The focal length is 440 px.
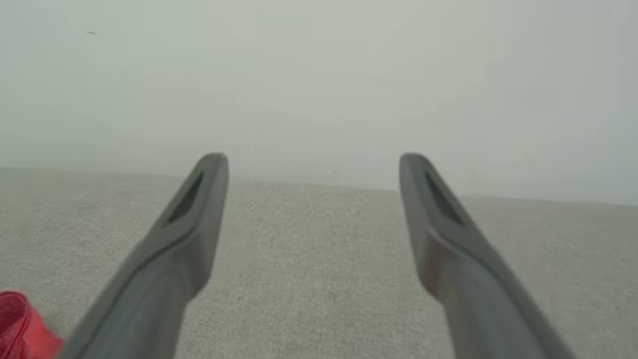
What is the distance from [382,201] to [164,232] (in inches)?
15.81

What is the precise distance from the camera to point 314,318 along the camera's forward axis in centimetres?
31.5

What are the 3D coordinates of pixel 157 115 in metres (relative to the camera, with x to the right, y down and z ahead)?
(-0.263, -0.105, 0.695)

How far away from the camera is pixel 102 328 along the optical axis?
66mm

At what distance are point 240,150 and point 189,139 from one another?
0.090m

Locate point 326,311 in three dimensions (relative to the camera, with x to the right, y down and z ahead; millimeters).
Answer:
(5, 93, 321)

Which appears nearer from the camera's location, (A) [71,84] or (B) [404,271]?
(B) [404,271]

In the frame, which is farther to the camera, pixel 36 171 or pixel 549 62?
pixel 36 171

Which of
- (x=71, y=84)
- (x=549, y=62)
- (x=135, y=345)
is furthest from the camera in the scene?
(x=71, y=84)

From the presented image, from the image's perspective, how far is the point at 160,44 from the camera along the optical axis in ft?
2.094

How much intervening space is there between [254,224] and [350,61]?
0.924ft

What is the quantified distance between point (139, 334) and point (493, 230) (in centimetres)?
38.8

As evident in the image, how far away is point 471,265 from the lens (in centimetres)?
7.8

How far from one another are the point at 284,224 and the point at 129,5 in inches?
17.24

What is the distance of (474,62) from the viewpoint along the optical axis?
21.85 inches

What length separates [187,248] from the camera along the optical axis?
83 mm

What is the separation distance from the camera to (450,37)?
0.547 m

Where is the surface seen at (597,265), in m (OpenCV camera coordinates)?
(0.224, 0.069, 0.359)

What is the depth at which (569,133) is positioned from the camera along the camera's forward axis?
0.570m

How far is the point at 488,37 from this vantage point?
1.763ft

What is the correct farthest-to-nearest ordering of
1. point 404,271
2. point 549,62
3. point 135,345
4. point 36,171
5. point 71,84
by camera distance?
point 71,84 → point 36,171 → point 549,62 → point 404,271 → point 135,345

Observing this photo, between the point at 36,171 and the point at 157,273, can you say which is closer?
the point at 157,273

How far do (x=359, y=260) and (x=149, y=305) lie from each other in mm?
307
